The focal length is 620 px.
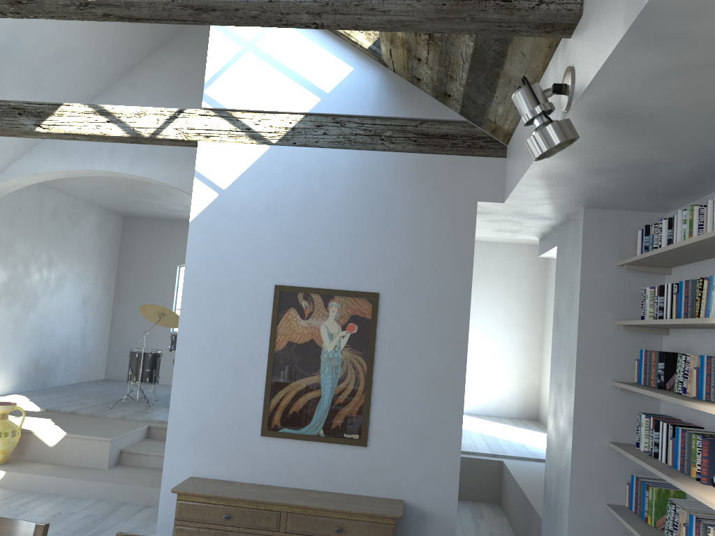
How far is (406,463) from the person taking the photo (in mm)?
4161

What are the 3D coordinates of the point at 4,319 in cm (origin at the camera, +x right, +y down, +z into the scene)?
(-470, 68, 825)

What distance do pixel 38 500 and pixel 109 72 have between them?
4030 mm

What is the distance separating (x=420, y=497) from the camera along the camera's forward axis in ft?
13.6

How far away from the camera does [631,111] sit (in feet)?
7.89

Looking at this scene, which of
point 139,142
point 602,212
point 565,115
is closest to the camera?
point 565,115

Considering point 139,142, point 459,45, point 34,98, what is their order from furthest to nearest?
point 34,98 > point 139,142 > point 459,45

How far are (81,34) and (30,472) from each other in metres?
4.13

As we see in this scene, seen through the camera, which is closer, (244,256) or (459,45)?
(459,45)

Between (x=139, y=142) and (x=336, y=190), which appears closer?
(x=336, y=190)

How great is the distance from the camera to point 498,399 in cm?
1037

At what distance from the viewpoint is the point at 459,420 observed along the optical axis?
164 inches

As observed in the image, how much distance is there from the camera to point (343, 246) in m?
4.34

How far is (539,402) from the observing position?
1027 cm

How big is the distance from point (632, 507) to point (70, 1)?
4146 millimetres

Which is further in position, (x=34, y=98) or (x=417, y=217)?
(x=34, y=98)

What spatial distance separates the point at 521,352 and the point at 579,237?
6489mm

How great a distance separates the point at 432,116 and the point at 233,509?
9.66 ft

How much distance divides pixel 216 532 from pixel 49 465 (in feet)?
10.9

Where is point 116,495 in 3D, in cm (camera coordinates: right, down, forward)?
(-229, 215, 587)

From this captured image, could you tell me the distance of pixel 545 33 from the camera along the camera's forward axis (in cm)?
252

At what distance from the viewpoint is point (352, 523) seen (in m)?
3.83

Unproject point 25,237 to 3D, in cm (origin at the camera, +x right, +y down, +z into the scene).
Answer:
(-458, -42, 855)
